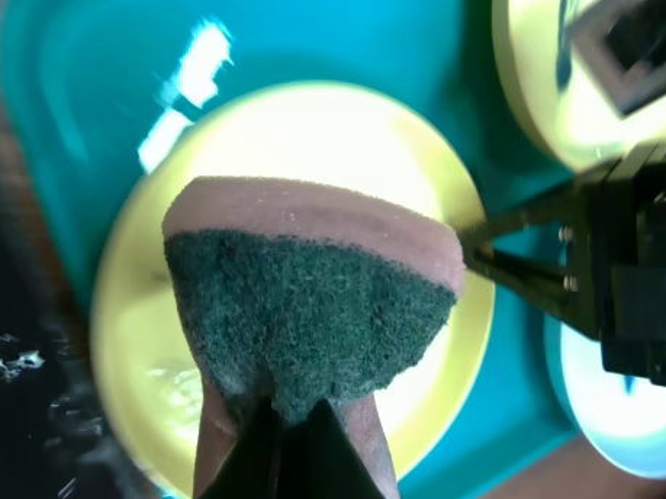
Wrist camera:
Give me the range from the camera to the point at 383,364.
about 0.103 meters
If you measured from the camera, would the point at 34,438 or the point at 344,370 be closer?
the point at 344,370
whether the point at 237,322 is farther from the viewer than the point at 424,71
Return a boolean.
false
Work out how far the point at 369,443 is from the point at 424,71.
about 0.175 meters
